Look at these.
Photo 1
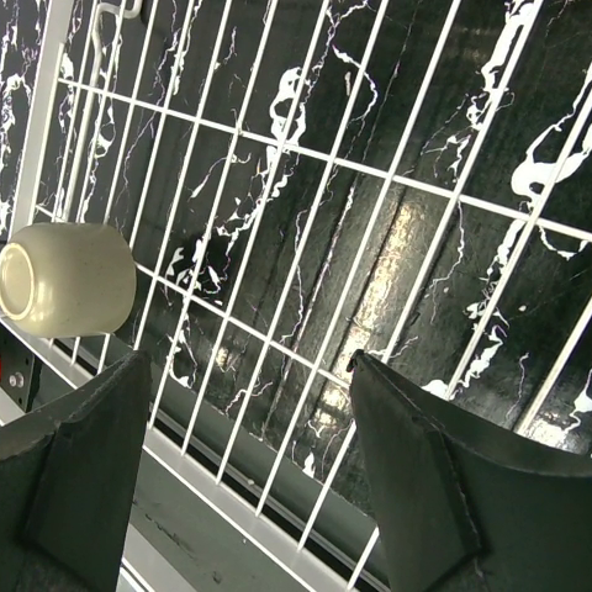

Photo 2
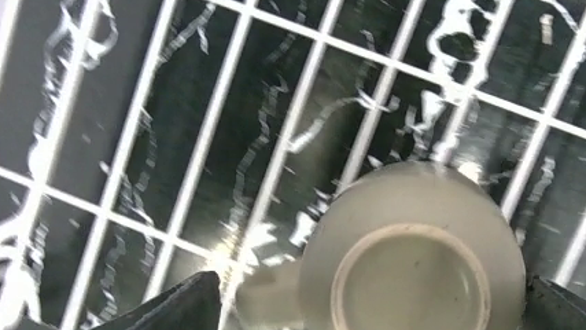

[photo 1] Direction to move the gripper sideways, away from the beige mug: right.
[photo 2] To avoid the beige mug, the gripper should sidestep left.
